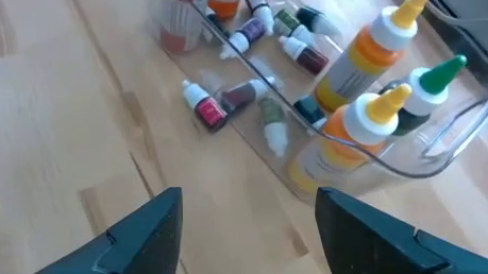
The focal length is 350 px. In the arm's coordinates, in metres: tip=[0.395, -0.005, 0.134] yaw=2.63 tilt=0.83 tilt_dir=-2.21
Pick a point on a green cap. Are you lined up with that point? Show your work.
Green cap: pixel (439, 74)
Going straight down, the gripper lands at: (211, 267)
Gap right in the picture ≈ 0.120 m
Gap up in the picture ≈ 0.094 m
Picture right, in the arm's axes = (cos(yaw), sin(yaw)) = (cos(2.63), sin(2.63)) = (-0.872, 0.490)
Picture up, in the arm's axes = (-sin(yaw), cos(yaw)) = (-0.490, -0.872)
Move = gap right · picture right + gap up · picture up = 0.120 · (-0.872, 0.490) + 0.094 · (-0.490, -0.872) = (-0.151, -0.023) m
Goal = tip + move = (0.395, -0.005) + (-0.151, -0.023) = (0.244, -0.028) m
Length of the move = √((-0.151)² + (-0.023)²) = 0.153 m
Lined up (within 0.02 m)? 0.153 ≥ 0.02, so no
